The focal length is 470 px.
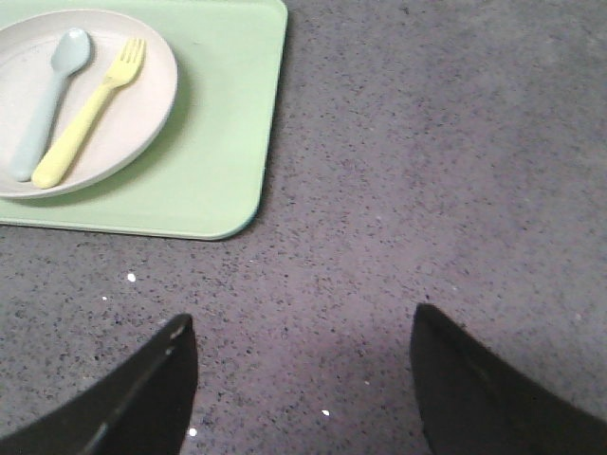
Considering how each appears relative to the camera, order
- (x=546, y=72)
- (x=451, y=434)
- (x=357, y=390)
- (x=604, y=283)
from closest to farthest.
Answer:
1. (x=451, y=434)
2. (x=357, y=390)
3. (x=604, y=283)
4. (x=546, y=72)

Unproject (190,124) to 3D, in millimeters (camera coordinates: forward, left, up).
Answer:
(384, 91, 75)

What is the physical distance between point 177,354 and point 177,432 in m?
0.016

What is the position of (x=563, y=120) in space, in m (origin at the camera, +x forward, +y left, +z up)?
(0.377, -0.210, 0.077)

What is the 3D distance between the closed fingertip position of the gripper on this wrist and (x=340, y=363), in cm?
18.4

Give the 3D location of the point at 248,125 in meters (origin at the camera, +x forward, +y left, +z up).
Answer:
(0.381, 0.043, 0.074)

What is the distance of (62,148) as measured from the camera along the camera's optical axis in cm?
36.3

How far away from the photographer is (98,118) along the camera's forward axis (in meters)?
0.385

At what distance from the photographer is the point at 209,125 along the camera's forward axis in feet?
1.256

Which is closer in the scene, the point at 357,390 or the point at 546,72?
the point at 357,390

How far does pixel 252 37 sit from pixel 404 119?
0.163 metres

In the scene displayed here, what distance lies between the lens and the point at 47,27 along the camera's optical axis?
42.5 cm

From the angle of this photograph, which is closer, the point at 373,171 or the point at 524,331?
the point at 524,331

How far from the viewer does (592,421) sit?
67 mm

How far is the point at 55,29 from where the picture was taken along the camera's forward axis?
0.427 meters

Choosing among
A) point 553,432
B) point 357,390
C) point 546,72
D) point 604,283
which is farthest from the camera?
point 546,72

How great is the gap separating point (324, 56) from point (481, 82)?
0.137 metres

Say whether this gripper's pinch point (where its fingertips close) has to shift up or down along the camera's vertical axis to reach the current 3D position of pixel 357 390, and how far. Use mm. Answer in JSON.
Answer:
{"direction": "down", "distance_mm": 72}

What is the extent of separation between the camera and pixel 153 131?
1.144 ft

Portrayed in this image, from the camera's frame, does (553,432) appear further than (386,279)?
No

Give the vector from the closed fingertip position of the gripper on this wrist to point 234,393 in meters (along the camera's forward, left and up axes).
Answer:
(0.167, 0.043, -0.075)

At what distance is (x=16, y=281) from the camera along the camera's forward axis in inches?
12.72

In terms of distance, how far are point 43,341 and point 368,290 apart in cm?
21.3

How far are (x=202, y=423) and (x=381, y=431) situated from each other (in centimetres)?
10.4

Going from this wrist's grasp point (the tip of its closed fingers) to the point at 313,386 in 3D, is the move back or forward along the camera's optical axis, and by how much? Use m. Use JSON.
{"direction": "forward", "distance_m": 0.167}

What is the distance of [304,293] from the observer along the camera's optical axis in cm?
31.2

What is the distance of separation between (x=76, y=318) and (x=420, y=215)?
0.806ft
